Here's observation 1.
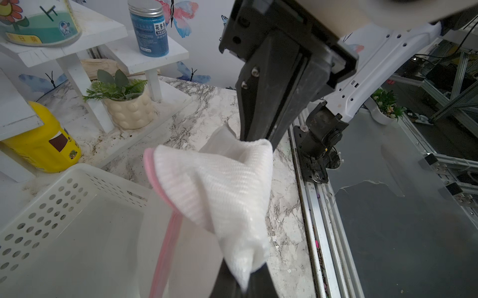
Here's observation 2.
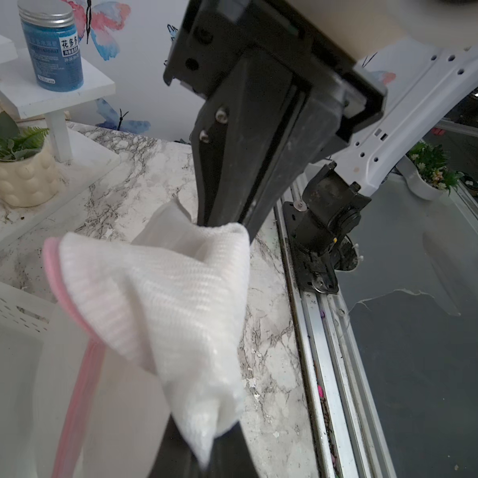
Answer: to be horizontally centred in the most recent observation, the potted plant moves right.
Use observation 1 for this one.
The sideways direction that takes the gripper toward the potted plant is left.
